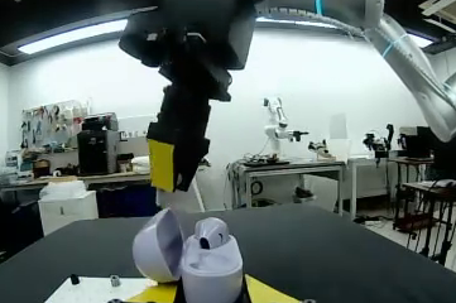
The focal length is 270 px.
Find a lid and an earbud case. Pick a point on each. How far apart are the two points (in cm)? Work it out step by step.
Lid: pixel (158, 245), depth ~ 10.4 cm
Earbud case: pixel (211, 288), depth ~ 9.8 cm
Difference in the image plane ~ 2.7 cm
Depth difference = 10.4 - 9.8 = 0.6 cm
Straight-line distance = sqrt(difference in the image plane**2 + depth difference**2) = sqrt(2.7**2 + 0.6**2) = 2.8 cm
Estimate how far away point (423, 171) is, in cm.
254.1
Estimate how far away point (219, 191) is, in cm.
310.9
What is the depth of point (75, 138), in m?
3.006
